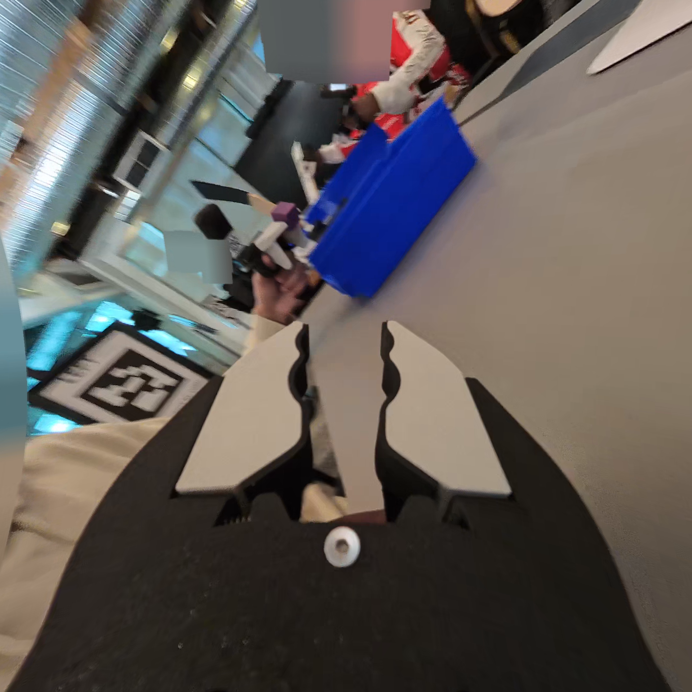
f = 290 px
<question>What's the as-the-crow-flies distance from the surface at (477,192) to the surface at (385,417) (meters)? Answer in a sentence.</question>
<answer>A straight line from the surface at (477,192) to the surface at (385,417) would be 0.410 meters long.</answer>
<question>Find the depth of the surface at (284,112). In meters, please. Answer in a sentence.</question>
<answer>The camera depth at the surface at (284,112) is 3.465 meters.</answer>
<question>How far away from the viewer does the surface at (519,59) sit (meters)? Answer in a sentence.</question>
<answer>Relative to the camera, the surface at (519,59) sits at a depth of 0.573 meters.</answer>
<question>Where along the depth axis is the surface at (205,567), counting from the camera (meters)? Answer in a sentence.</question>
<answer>The depth of the surface at (205,567) is 0.047 meters.</answer>
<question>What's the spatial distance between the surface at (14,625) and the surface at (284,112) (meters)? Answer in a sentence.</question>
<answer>The Euclidean distance from the surface at (14,625) to the surface at (284,112) measures 4.449 meters.</answer>
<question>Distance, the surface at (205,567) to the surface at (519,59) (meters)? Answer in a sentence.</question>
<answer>The Euclidean distance from the surface at (205,567) to the surface at (519,59) measures 0.877 meters.</answer>
